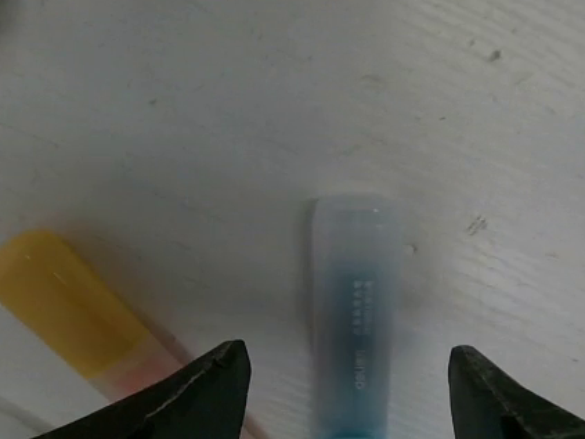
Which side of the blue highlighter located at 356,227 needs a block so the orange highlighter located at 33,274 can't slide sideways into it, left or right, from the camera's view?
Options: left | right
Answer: left
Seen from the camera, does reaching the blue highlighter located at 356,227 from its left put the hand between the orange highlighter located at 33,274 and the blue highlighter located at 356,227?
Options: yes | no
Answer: yes
